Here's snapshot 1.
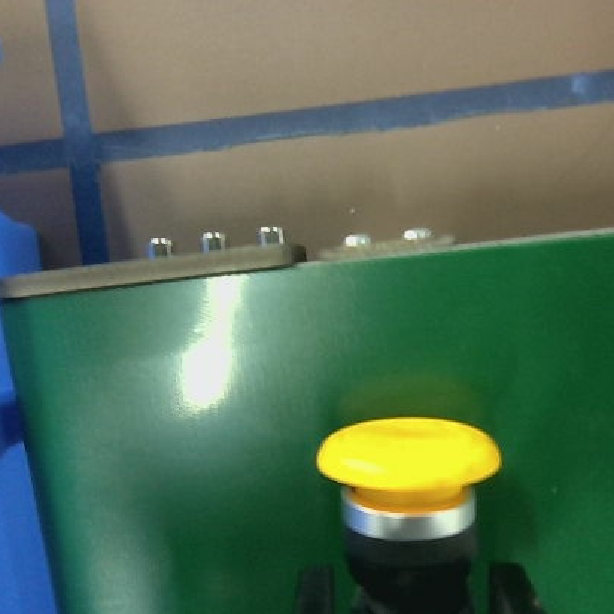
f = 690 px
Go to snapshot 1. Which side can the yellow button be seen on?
right
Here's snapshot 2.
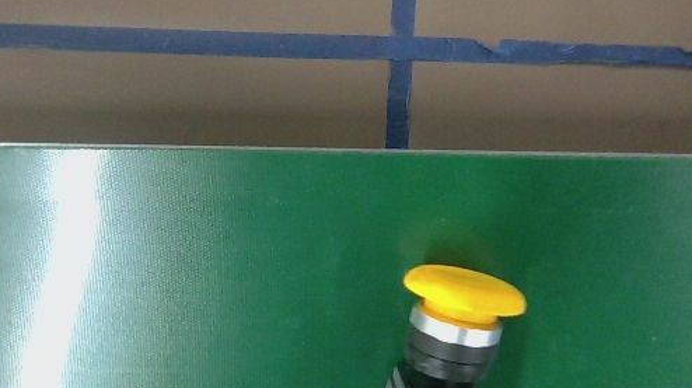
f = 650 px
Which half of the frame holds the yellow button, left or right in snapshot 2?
right
